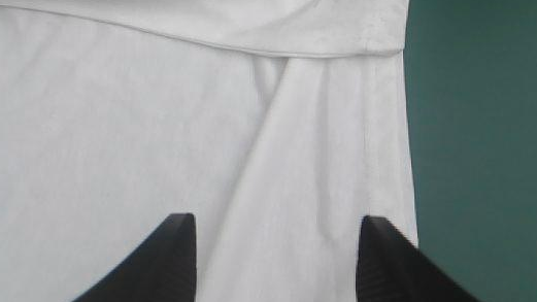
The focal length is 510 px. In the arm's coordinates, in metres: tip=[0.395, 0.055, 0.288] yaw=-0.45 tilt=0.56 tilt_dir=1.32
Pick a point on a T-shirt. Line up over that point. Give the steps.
T-shirt: pixel (211, 74)
Going straight down, the gripper lands at: (309, 227)
Offset right in the image: about -0.068 m
Offset up in the image: about 0.101 m
Image right, in the arm's axes = (cos(yaw), sin(yaw)) = (cos(-0.45), sin(-0.45)) = (0.900, -0.435)
Image up, in the arm's axes = (-sin(yaw), cos(yaw)) = (0.435, 0.900)
Move = offset right * image right + offset up * image up = -0.068 * (0.900, -0.435) + 0.101 * (0.435, 0.900) = (-0.017, 0.120) m
New position = tip + move = (0.395, 0.055) + (-0.017, 0.120) = (0.378, 0.175) m
Length of the move = sqrt((-0.017)^2 + 0.120^2) = 0.121 m
Already lined up (within 0.02 m)? 0.121 >= 0.02, so no
